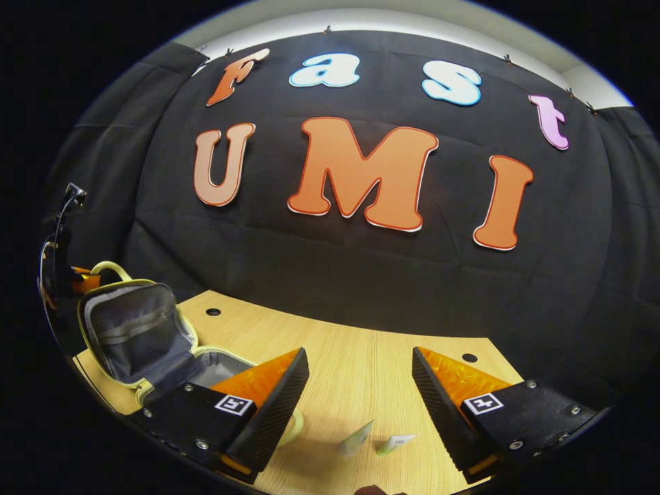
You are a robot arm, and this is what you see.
Say which is nearer to the lens: the wooden table seen at (355, 350) or pixel (205, 244).
wooden table seen at (355, 350)
Say which is nearer to the lens: pixel (317, 343) or pixel (210, 268).
pixel (317, 343)
Say which is nearer to the lens: pixel (218, 324) or pixel (377, 416).
pixel (377, 416)
Say which is nearer to the lens: pixel (177, 201) or pixel (443, 205).
pixel (443, 205)
